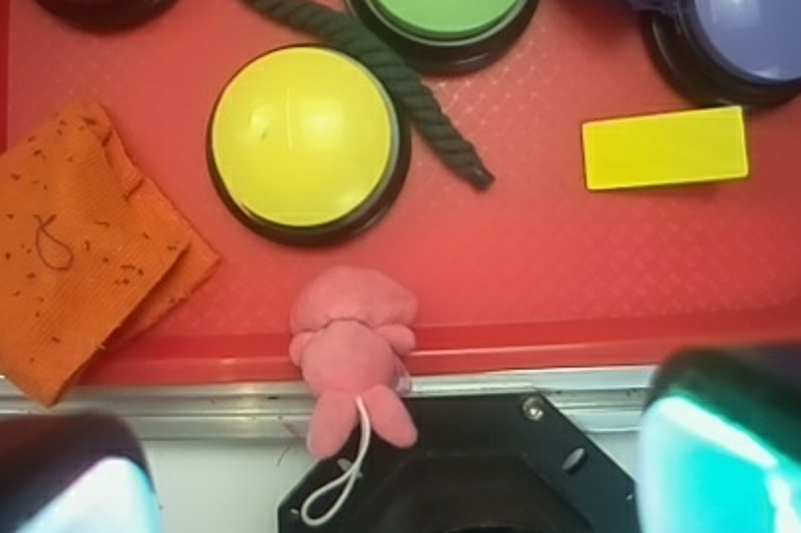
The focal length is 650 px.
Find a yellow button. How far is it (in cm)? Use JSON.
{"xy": [308, 134], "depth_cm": 25.7}
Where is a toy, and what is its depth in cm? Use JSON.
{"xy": [357, 353], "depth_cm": 24.1}
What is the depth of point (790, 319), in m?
0.29
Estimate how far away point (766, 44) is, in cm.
26.7
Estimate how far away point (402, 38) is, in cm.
27.4
